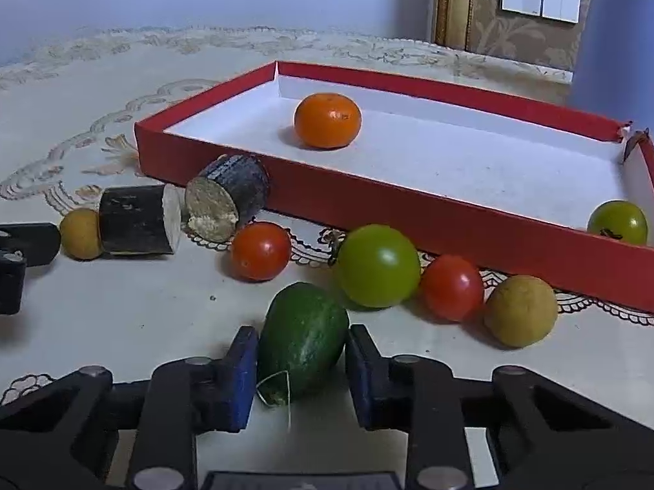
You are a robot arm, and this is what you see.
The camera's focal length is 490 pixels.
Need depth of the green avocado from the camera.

13.5 centimeters.

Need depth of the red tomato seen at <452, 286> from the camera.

18.3 centimeters.

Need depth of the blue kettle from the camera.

34.2 centimeters.

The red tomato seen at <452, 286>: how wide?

2.5 centimeters.

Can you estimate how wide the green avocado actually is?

2.4 centimeters.

